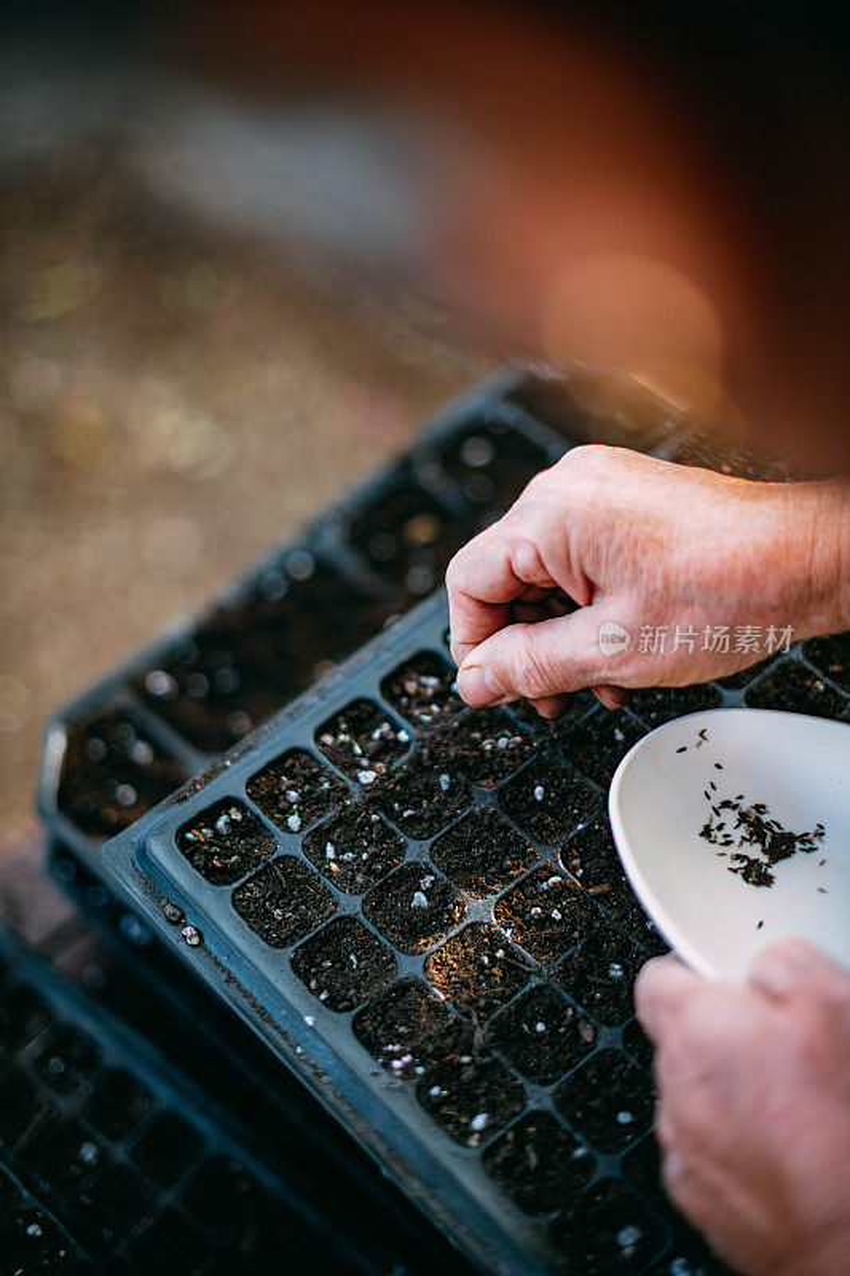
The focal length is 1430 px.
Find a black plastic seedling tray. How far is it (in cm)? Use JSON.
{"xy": [321, 598], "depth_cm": 63.8}
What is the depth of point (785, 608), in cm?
44.0
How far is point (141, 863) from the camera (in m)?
0.463
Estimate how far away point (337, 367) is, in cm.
79.8
